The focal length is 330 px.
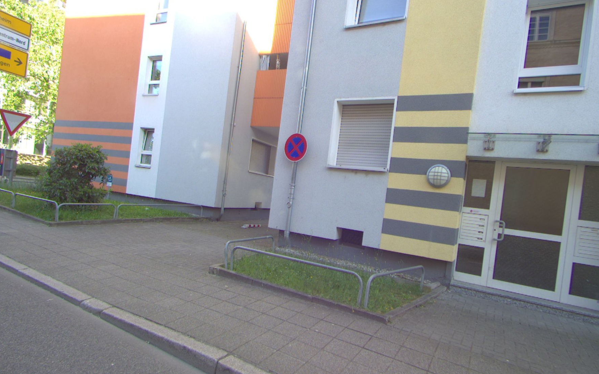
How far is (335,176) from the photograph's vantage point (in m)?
6.84

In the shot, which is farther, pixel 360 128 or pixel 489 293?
pixel 360 128

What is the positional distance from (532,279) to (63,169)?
11020 millimetres

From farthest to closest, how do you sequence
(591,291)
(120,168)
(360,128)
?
(120,168)
(360,128)
(591,291)

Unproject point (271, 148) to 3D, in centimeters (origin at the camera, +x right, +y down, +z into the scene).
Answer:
(-129, -172, 1555)

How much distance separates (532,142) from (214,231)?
7.88 meters

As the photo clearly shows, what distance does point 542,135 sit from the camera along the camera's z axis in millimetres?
5237

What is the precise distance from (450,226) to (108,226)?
8.06 metres

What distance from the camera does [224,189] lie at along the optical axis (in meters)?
12.1

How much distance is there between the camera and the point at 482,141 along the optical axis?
5.63 m

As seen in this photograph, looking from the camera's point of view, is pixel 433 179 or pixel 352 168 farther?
pixel 352 168

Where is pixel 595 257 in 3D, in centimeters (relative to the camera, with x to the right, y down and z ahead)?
(451, 104, 510)

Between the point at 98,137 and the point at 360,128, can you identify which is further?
the point at 98,137

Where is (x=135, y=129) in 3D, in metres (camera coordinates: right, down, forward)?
(-6.66, -2.25, 13.67)

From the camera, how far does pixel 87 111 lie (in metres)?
15.0

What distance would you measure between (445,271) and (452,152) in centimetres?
200

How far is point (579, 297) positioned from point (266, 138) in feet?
37.9

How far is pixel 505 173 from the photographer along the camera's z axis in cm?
577

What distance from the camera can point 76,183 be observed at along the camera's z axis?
9199mm

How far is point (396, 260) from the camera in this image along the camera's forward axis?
6270mm

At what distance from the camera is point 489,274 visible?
5772 mm

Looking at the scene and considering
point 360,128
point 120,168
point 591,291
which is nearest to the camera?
point 591,291

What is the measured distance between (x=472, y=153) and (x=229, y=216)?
932 centimetres
